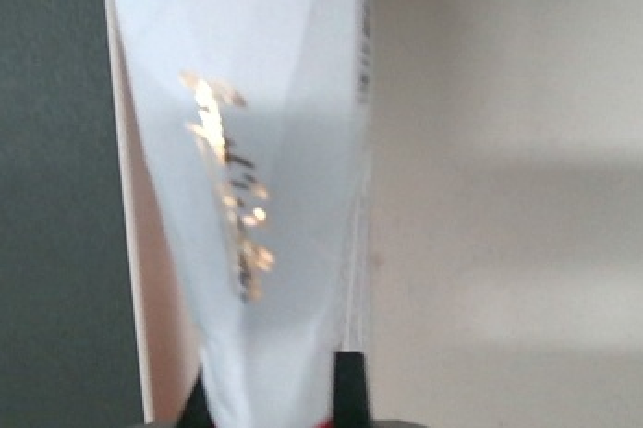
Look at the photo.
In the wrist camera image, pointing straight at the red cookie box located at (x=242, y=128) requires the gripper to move up.
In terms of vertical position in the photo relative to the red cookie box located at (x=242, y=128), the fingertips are further down.
